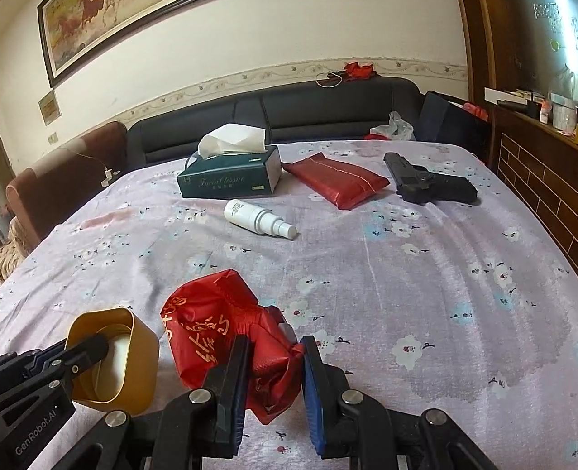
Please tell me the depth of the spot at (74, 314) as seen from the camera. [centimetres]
23.7 centimetres

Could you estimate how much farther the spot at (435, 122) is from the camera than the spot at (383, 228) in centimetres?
73.3 centimetres

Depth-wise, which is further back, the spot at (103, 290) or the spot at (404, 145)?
the spot at (404, 145)

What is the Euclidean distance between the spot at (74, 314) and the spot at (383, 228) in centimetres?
36.1 centimetres

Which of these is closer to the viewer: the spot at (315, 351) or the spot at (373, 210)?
the spot at (315, 351)

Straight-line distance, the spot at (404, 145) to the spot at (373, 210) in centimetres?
29.9 centimetres

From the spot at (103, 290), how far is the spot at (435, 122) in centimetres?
127.2 centimetres

